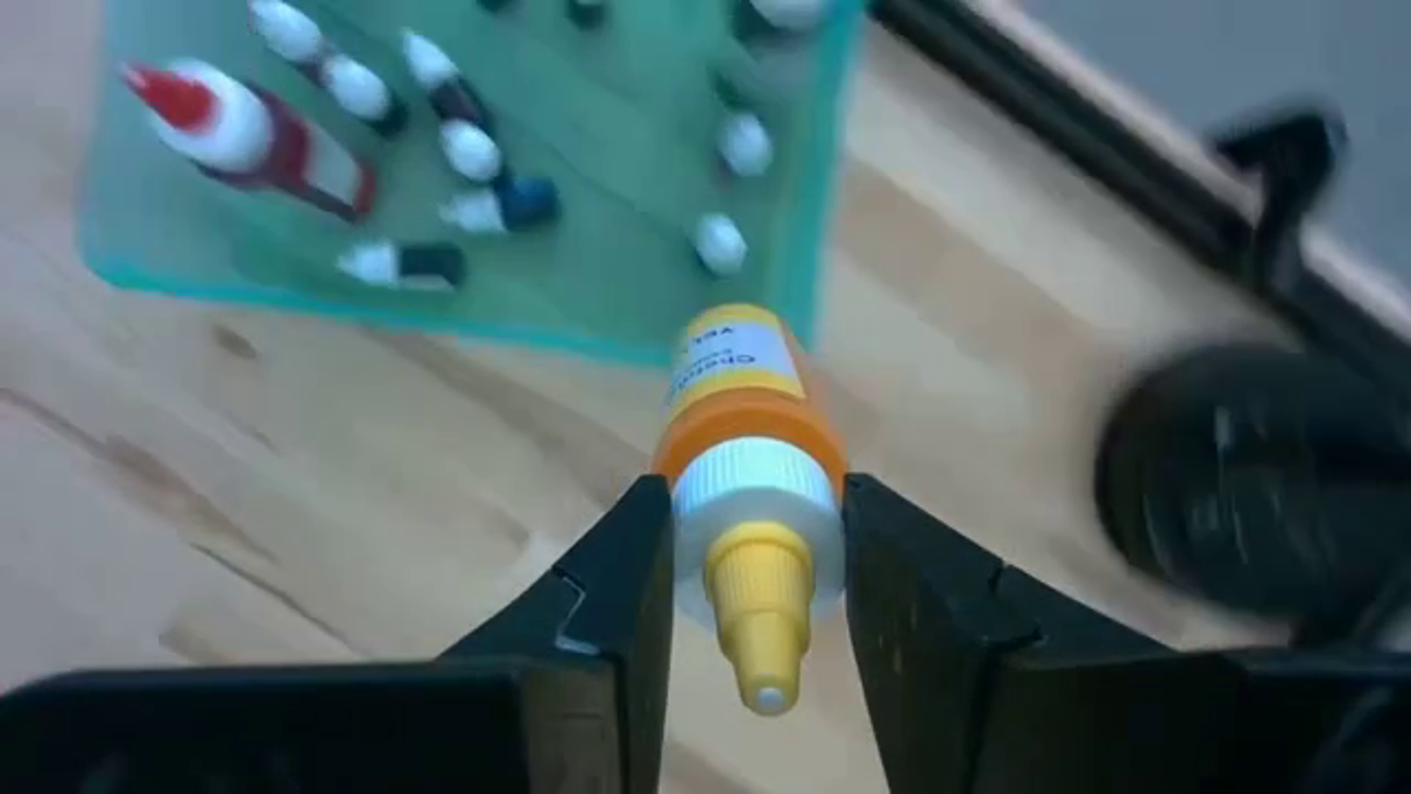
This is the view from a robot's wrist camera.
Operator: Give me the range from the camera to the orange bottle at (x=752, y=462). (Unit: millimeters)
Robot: About 100 millimeters.
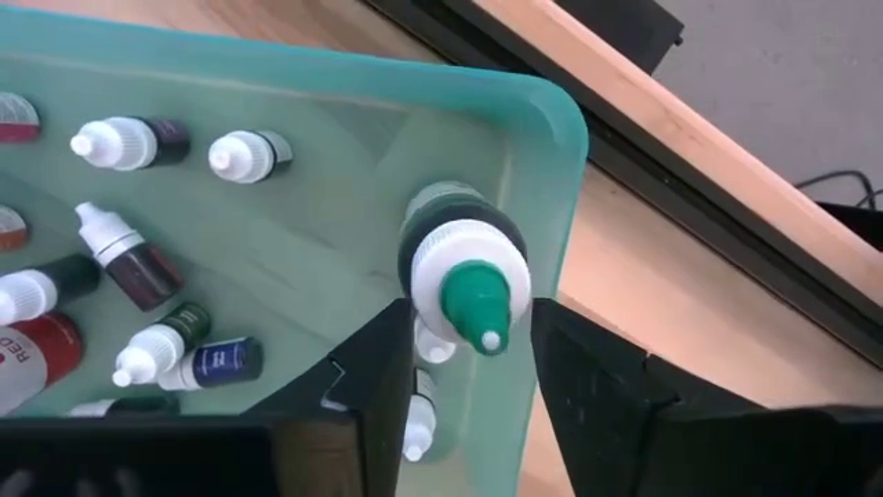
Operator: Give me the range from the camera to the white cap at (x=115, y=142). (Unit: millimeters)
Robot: About 143 millimeters.
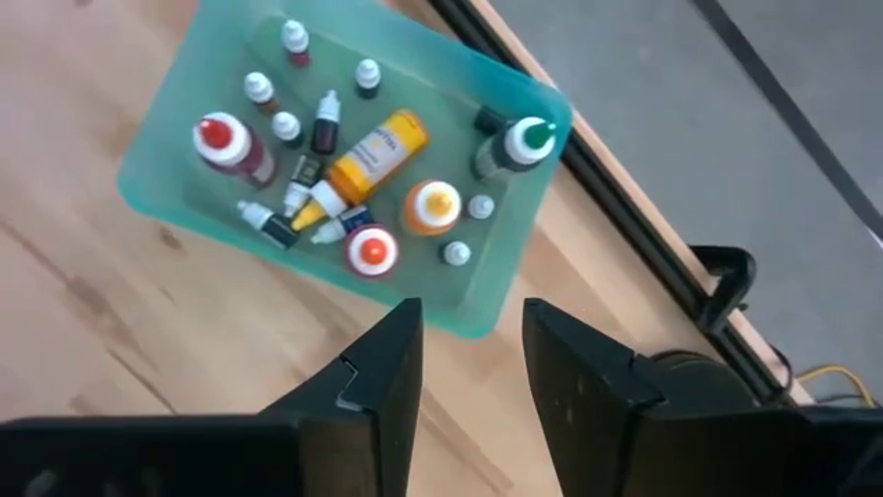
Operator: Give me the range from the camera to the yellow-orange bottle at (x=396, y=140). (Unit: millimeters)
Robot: About 331 millimeters.
